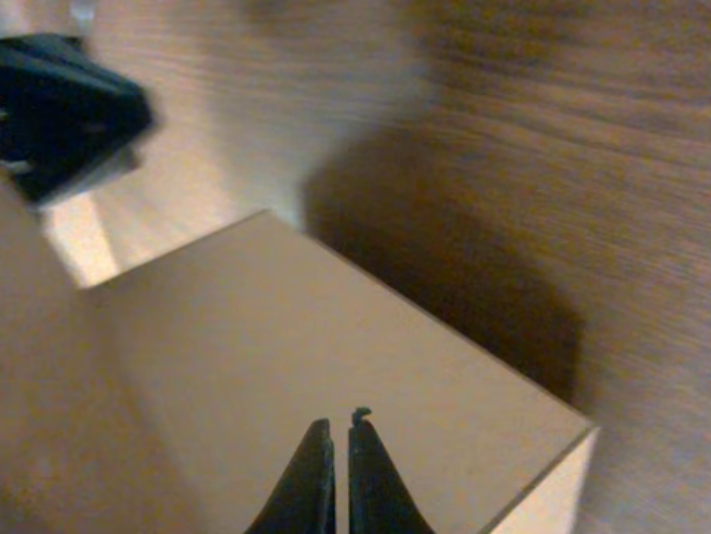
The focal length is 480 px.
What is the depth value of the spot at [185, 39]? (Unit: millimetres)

315 mm

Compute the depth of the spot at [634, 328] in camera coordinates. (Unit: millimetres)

143 mm

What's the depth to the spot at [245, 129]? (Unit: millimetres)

294 mm

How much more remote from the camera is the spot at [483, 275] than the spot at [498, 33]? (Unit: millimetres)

40 mm

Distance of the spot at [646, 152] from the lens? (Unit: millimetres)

124 mm

